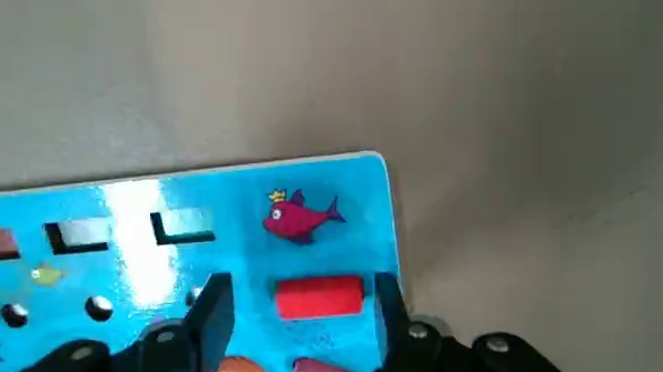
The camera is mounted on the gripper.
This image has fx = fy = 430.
Prompt: how far is the blue-and-wood rectangular puzzle board at column 114, row 260 off the gripper centerline, left or right?
Response: The side-to-side move that centers the gripper on the blue-and-wood rectangular puzzle board at column 114, row 260 is 8 cm to the left.

Prompt: How far from the tips of my gripper is the small red block at column 329, row 295?
Response: The small red block at column 329, row 295 is located 1 cm from the end effector's fingertips.

Prompt: From the camera, how far is the blue-and-wood rectangular puzzle board at column 114, row 260?
Response: The distance from the camera to the blue-and-wood rectangular puzzle board at column 114, row 260 comes out to 17 cm.

